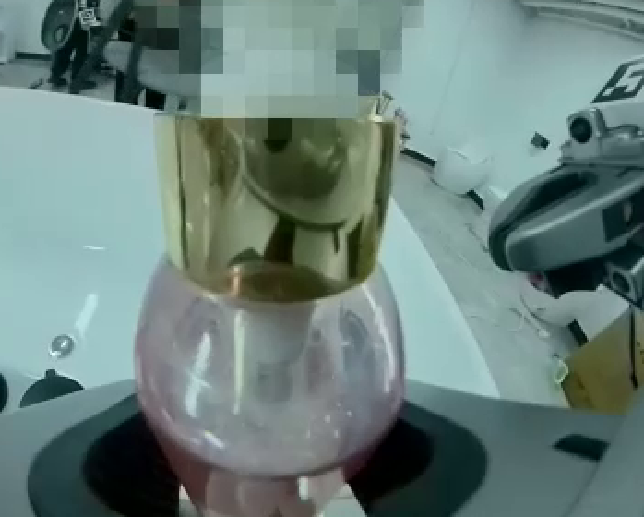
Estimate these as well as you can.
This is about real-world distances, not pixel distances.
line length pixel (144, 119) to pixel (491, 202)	2.77 metres
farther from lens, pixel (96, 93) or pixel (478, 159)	pixel (478, 159)
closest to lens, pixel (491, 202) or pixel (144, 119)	pixel (144, 119)
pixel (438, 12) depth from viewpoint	2.59 metres
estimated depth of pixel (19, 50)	1.60 metres
